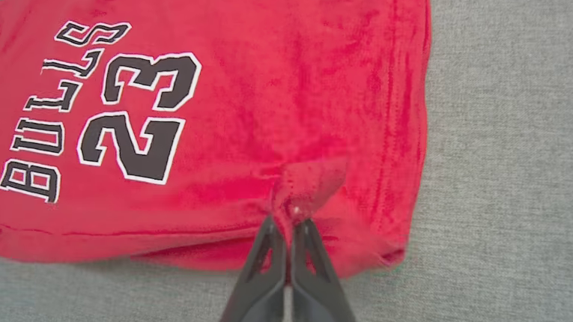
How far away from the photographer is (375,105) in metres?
0.202

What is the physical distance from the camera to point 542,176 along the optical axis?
17.1 centimetres

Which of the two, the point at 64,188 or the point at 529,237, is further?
the point at 64,188

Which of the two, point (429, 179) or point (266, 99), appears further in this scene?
point (266, 99)

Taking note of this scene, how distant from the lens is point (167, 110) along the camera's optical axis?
245 millimetres

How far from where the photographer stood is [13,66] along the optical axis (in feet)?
1.054

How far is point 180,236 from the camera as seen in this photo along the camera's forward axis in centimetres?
18.5

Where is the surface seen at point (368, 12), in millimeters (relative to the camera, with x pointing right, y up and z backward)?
(49, 88, -227)

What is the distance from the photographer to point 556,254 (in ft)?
0.516

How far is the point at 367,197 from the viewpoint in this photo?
7.13 inches

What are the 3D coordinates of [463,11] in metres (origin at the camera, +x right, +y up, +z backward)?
(0.101, 0.085, -0.218)

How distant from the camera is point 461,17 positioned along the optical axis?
0.713 feet

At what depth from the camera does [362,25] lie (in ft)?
0.734

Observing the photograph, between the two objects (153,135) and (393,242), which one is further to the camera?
(153,135)

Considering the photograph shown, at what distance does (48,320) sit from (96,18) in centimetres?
23.9

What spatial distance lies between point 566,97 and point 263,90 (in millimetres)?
156

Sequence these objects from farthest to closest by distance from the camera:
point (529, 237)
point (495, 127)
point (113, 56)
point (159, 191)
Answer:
1. point (113, 56)
2. point (159, 191)
3. point (495, 127)
4. point (529, 237)

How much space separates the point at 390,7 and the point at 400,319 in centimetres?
17.4

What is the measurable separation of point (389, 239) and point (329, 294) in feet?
0.344

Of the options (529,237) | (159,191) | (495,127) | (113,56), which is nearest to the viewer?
(529,237)

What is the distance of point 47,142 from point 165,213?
0.130 meters

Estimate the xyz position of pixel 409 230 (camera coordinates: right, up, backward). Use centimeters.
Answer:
(5.9, -3.4, -17.7)
